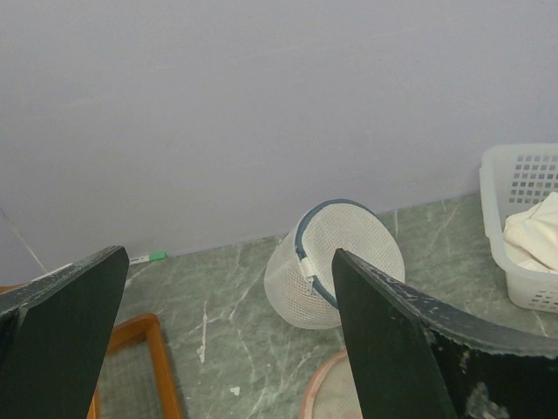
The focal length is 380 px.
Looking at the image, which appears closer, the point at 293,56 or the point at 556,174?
the point at 293,56

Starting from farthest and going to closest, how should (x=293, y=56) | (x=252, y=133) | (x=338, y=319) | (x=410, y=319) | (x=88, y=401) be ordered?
(x=252, y=133) > (x=293, y=56) > (x=338, y=319) > (x=88, y=401) > (x=410, y=319)

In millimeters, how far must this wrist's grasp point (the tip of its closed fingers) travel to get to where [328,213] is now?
365

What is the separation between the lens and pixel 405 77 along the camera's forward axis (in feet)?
1.814

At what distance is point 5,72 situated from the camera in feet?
1.545

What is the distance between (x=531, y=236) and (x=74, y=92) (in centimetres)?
63.5

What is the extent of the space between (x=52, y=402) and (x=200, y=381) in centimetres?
44.5

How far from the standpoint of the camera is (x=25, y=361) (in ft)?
0.251

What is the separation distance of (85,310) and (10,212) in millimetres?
636

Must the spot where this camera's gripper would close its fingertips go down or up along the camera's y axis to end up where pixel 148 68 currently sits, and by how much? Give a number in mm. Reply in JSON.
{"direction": "up", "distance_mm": 210}

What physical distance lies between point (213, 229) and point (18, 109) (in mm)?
352

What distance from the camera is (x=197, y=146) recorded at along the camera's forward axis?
1.884 feet

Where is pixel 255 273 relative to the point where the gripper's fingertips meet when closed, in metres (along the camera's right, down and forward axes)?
(-0.021, 0.088, 0.473)

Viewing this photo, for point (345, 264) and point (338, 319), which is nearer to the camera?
point (345, 264)

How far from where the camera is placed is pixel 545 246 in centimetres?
50.0

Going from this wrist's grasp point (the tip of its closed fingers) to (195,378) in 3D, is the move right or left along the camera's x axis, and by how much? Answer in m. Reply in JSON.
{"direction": "left", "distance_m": 0.092}

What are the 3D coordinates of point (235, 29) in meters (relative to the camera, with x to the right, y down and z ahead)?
(-0.056, -0.233, 0.484)

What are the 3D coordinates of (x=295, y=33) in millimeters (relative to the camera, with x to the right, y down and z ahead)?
(20, -231, 498)

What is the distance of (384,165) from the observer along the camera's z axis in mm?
637

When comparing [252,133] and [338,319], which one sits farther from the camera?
[252,133]

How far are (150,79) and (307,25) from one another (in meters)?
0.222

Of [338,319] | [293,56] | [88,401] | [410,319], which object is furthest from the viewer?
[293,56]

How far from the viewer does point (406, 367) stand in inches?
3.33

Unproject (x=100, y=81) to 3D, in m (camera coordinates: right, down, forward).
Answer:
(-0.246, -0.176, 0.497)

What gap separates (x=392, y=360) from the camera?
3.63 inches

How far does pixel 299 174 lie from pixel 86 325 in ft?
1.754

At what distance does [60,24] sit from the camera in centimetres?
44.9
